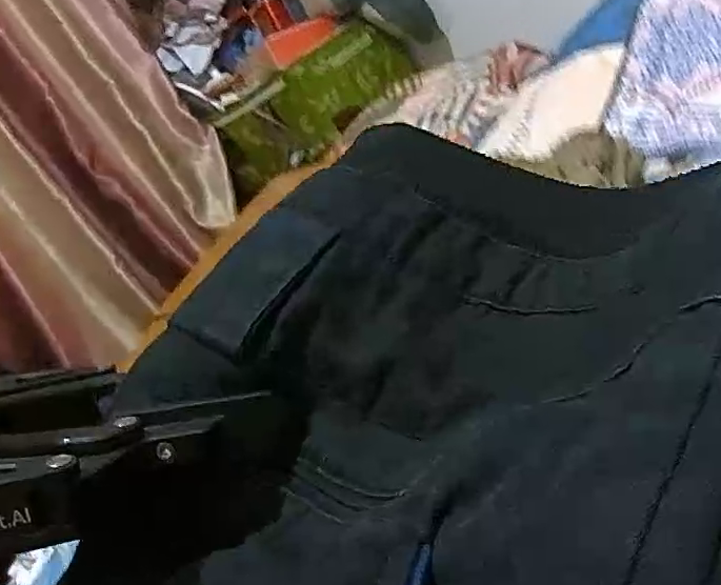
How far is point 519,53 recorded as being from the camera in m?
1.069

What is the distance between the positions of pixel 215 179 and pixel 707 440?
76.50 inches

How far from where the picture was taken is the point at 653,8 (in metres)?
0.649

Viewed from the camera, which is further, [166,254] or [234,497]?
[166,254]

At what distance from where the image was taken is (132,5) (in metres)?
1.981

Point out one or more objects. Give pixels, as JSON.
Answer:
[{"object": "black pants", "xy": [548, 389]}]

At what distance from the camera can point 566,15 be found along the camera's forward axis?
1.571m

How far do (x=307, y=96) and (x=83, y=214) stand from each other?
2.306 feet

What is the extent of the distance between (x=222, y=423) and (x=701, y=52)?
0.597m

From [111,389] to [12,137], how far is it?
5.808ft

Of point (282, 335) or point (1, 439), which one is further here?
point (282, 335)

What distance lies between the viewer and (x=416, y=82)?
4.236ft

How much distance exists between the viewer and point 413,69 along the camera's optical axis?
6.258ft

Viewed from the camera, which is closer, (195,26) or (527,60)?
(527,60)

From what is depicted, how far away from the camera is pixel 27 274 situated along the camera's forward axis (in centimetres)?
161.9

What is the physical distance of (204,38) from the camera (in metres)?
1.925

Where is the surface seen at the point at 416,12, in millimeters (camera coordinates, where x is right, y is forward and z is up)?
(117, 1749, 804)

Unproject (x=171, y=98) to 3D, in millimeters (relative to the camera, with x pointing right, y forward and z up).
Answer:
(-608, 1918, 607)
